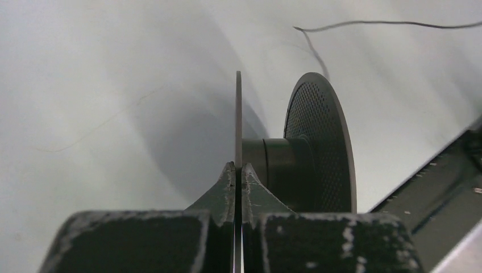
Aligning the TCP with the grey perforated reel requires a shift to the right.
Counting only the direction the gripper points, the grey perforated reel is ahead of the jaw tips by 0.023 meters.
